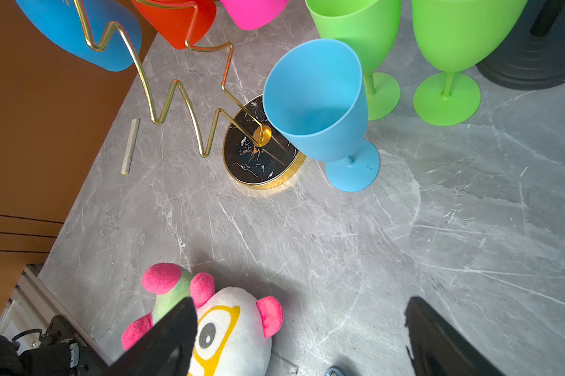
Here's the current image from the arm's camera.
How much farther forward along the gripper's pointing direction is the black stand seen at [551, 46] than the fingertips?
About 22.7 centimetres.
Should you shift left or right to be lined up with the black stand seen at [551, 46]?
Looks like right.
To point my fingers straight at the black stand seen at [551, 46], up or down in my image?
Go up to aim at the black stand seen at [551, 46].
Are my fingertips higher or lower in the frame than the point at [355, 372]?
The fingertips are higher in the frame.
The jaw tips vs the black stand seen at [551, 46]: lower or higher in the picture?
In the picture, the jaw tips appear lower than the black stand seen at [551, 46].
